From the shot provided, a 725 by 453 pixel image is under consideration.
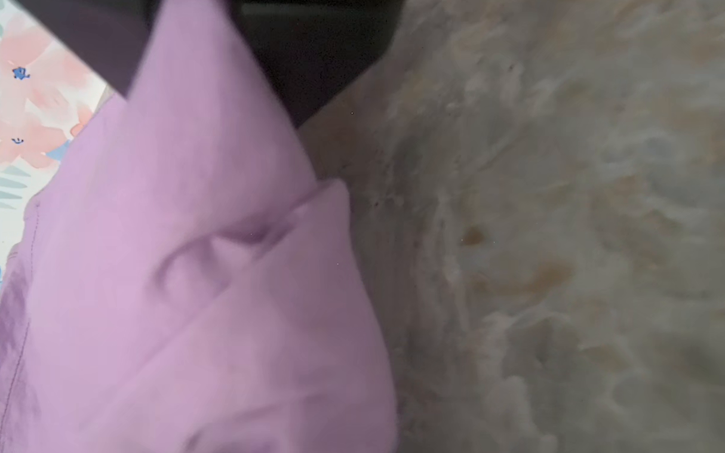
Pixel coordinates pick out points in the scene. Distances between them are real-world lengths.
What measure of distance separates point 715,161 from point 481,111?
0.139ft

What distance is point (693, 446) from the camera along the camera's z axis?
2.76 inches

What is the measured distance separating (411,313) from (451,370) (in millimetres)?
15

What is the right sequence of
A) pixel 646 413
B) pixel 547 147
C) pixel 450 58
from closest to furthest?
pixel 646 413 → pixel 547 147 → pixel 450 58

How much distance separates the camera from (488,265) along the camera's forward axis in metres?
0.094

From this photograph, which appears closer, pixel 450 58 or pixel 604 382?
pixel 604 382

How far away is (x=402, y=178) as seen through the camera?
114mm

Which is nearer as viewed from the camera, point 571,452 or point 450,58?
point 571,452

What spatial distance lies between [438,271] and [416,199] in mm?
19

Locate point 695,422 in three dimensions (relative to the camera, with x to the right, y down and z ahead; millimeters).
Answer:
(49, 28, 71)

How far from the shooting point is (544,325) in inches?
3.36

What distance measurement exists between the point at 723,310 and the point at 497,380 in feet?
0.116

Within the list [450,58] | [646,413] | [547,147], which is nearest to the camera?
[646,413]

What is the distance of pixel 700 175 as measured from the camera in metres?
0.079

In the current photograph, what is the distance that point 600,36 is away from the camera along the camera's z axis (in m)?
0.094

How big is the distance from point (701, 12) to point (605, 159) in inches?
1.03

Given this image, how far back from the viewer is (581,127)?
9.1 cm

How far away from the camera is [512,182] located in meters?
0.096

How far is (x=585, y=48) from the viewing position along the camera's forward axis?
95 millimetres

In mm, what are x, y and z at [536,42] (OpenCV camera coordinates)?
(37, -38, 102)

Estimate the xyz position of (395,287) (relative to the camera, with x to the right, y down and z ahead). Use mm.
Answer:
(8, 15, 106)

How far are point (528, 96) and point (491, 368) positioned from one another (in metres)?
0.056

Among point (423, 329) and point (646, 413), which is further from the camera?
point (423, 329)
